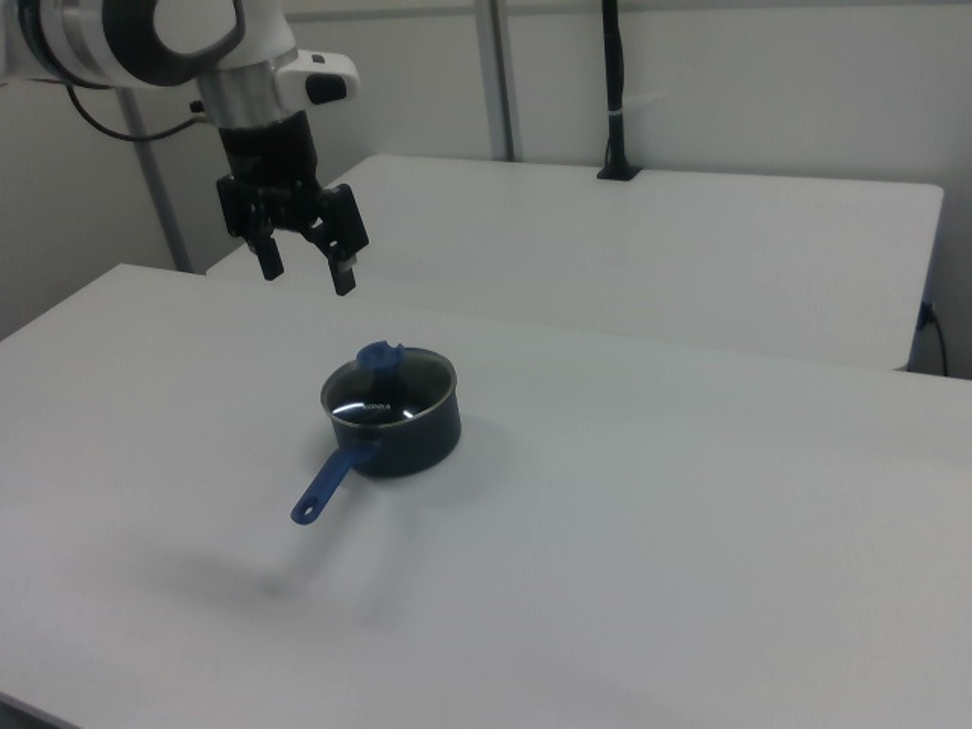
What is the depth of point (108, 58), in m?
0.640
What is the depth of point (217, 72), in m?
0.725
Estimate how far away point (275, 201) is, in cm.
82.2
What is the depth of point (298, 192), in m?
0.800
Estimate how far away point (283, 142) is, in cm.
77.0
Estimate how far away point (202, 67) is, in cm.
68.0
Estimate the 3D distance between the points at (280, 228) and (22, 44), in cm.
25.0
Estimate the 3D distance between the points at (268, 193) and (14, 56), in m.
0.222
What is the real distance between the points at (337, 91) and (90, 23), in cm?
19.8
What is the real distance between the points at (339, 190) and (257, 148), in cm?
7.5
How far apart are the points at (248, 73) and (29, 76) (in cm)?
16.1
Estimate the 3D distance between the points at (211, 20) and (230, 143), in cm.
12.9
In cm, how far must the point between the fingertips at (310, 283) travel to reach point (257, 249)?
5.9
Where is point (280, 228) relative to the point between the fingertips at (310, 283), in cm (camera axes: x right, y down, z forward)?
-2.0, -4.6, -3.8
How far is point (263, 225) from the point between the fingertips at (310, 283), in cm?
7.0
